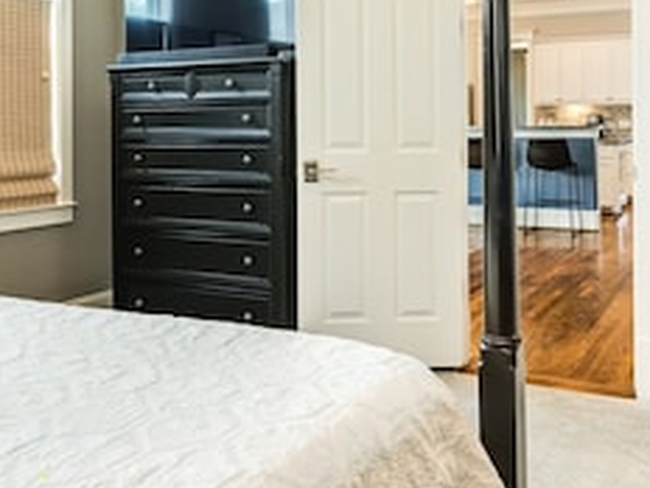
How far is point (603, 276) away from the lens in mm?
5592

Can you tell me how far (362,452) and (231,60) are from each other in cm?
235

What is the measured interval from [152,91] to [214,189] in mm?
542

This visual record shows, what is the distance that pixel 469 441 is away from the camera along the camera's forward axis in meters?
1.49

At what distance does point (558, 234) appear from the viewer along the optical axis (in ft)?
25.6

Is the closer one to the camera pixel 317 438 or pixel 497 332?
pixel 317 438

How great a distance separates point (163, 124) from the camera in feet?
11.3

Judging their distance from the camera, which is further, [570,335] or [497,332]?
[570,335]

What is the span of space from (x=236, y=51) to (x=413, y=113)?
812 millimetres

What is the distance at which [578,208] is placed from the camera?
7852 millimetres

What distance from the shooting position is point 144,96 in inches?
136

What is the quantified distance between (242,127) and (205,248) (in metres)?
0.55

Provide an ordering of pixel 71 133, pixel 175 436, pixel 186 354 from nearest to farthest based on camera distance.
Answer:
pixel 175 436
pixel 186 354
pixel 71 133

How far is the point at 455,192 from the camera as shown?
3.31 m

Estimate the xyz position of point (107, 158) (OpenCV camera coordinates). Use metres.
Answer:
(-1.17, -0.47, 4.15)

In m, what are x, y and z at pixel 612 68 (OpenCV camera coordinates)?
(3.88, -2.41, 10.45)

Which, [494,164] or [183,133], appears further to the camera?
[183,133]

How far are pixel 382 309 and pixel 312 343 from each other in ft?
6.02

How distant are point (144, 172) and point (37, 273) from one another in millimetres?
787

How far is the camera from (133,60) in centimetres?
349

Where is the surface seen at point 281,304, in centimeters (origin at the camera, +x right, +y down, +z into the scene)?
(-18, 23, 329)

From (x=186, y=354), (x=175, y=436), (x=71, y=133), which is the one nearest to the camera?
(x=175, y=436)

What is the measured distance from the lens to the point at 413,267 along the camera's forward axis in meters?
3.36
